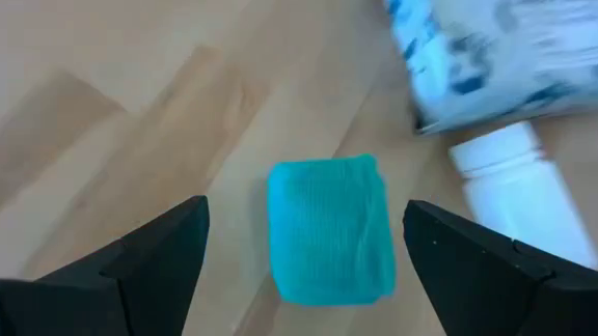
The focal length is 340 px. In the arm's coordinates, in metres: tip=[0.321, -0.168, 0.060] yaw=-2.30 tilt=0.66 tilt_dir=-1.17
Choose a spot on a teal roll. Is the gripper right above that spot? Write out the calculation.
Teal roll: at (330, 229)
Where the gripper would land: (292, 213)
Error right in the picture ≈ 0.013 m
Error up in the picture ≈ -0.006 m
Picture right, in the arm's axes = (cos(yaw), sin(yaw)) = (cos(-2.30), sin(-2.30)) = (-0.666, -0.746)
Picture up, in the arm's axes = (-sin(yaw), cos(yaw)) = (0.746, -0.666)
Move = error right × picture right + error up × picture up = 0.013 × (-0.666, -0.746) + (-0.006) × (0.746, -0.666) = (-0.013, -0.006) m
New position = tip + move = (0.321, -0.168) + (-0.013, -0.006) = (0.308, -0.174) m
Length of the move = √((-0.013)² + (-0.006)²) = 0.014 m
Lined up (within 0.02 m)? 0.014 < 0.02, so yes
